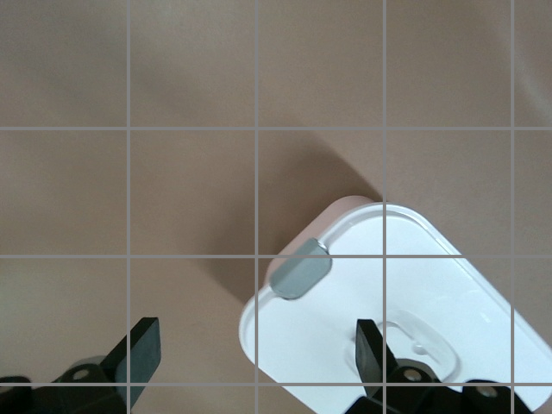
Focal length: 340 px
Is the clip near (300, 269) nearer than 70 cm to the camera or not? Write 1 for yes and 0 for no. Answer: 1
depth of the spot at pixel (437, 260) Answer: 31.8 cm
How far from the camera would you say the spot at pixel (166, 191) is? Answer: 45.9 cm
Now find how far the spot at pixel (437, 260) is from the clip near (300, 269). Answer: 13.2 cm
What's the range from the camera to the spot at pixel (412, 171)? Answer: 44.8 cm
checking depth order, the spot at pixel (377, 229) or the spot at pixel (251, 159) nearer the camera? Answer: The spot at pixel (377, 229)
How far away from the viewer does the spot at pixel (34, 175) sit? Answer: 45.4 cm
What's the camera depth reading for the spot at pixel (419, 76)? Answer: 41.2 cm
